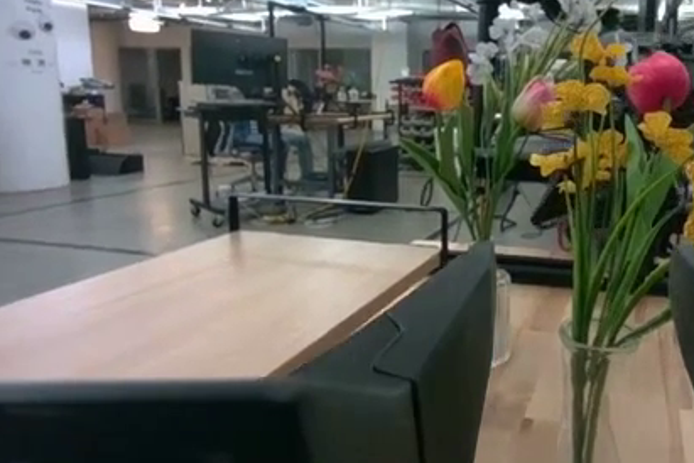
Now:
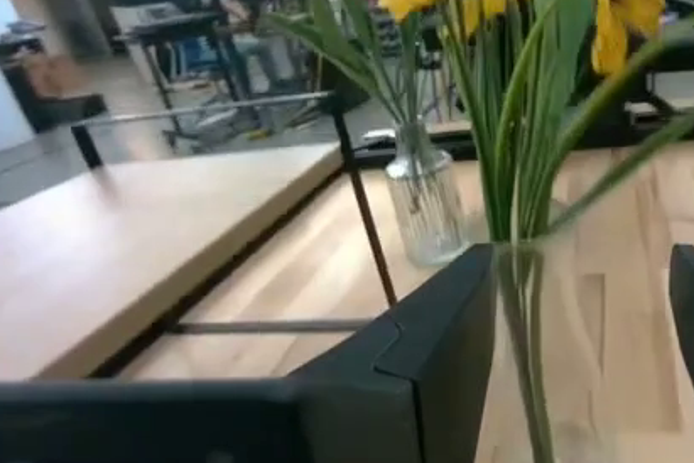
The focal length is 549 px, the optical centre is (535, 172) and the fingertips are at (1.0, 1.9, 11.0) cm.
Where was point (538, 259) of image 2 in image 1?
[605, 363]
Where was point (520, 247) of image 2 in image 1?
[594, 350]
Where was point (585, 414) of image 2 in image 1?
out of view
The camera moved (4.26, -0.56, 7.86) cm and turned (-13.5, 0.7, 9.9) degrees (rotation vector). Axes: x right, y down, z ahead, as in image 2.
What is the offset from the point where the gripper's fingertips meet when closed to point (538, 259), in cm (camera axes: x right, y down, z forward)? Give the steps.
Same point in image 1: (605, 363)
Lens distortion: small
Corrected for the turn = (605, 363) rotated by (13.5, -0.7, -9.9) degrees = (614, 214)
Parallax in x = 614 - 538 = 76 px
Pixels from centre = 614 - 535 = 79 px
Depth = (focal length · move right - pixels from centre · move ahead) / parallax = (549 · 4.26 - 79 · 7.86) / 76 = (2338.74 - 620.94) / 76 = 1717.8 / 76 = 22.6 cm
Right of the camera = (x - centre x) · depth / focal length = (538 - 535) · 22.6 / 549 = 0.1 cm
Down from the camera = (y - centre y) · depth / focal length = (259 - 172) · 22.6 / 549 = 3.6 cm
From the fingertips = (right, down, depth) - fingertips = (0.1, 3.6, 22.6) - (1.0, 1.9, 11.0) = (-0.9, 1.7, 11.6) cm
Is that point where the fingertips would close? no
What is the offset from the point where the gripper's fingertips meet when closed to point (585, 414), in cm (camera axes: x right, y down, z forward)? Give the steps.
Same point in image 1: out of view, so can't triangulate
Depth by eye ≈ 31.9 cm
Right of the camera = (x - centre x) · depth / focal length = (585 - 535) · 31.9 / 549 = 2.9 cm
Down from the camera = (y - centre y) · depth / focal length = (414 - 172) · 31.9 / 549 = 14.1 cm
From the fingertips = (right, down, depth) - fingertips = (2.9, 14.1, 31.9) - (1.0, 1.9, 11.0) = (1.9, 12.2, 20.9) cm
Is that point where the fingertips would close? no
